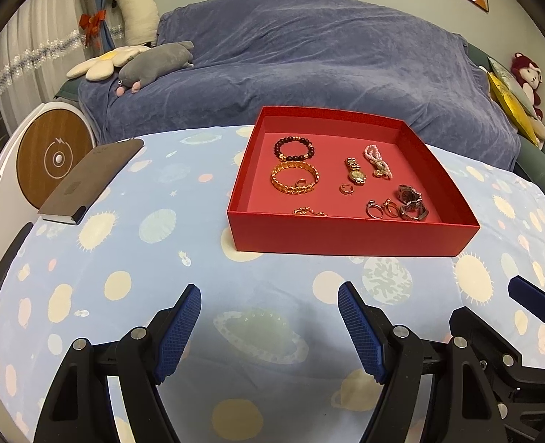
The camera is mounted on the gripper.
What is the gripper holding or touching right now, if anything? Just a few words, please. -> Nothing, it's empty
between point (261, 292) and point (341, 91) which is further from camera -> point (341, 91)
Which is nearer in depth, the shallow square red cardboard tray at (353, 236) or the dark grey flat case at (88, 182)? -> the shallow square red cardboard tray
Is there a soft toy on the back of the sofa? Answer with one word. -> Yes
Distance between point (348, 116) and the dark grey flat case at (88, 182) please -> 437 mm
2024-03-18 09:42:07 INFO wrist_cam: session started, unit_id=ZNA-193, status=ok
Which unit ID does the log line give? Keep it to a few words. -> ZNA-193
As seen in the photo, which lies farther from the camera: point (264, 53) or point (233, 279)? -> point (264, 53)
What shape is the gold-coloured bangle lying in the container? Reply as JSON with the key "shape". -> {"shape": "round"}
